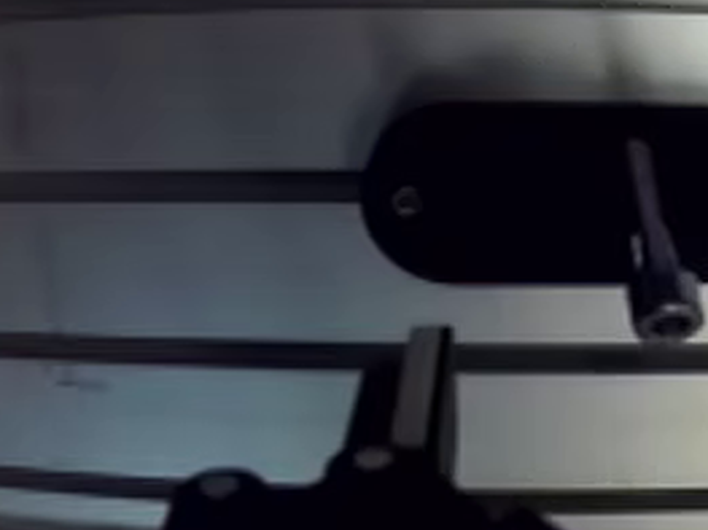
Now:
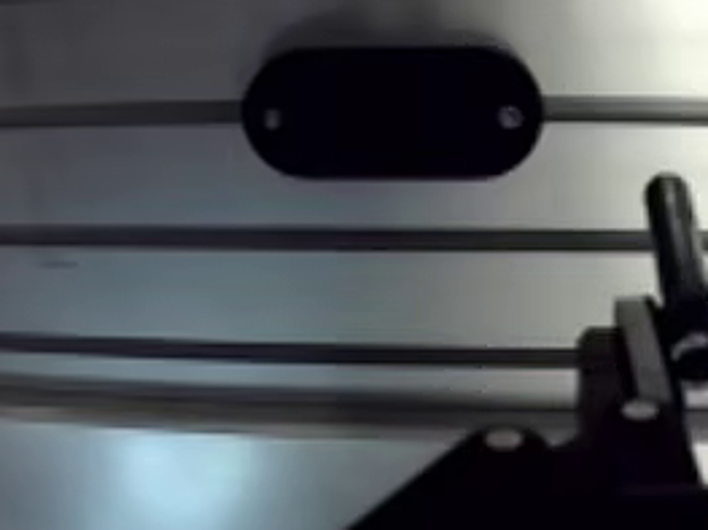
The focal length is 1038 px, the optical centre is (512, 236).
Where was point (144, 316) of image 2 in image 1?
[201, 452]
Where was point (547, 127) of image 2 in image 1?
out of view
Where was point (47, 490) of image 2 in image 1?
out of view
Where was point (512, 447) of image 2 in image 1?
on the gripper
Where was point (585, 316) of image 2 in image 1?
out of view
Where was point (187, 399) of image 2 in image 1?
out of view
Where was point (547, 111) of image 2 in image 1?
out of view
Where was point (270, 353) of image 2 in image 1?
hidden
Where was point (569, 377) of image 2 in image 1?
out of view
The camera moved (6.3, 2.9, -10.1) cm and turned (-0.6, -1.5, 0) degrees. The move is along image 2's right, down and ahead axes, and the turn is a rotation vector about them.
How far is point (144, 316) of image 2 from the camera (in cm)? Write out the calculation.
In image 1: (201, 452)
Lens distortion: too large to triangulate
Estimated depth ≈ 39.8 cm
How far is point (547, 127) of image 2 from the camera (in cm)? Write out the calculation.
In image 1: out of view, so can't triangulate
Estimated depth ≈ 36.3 cm
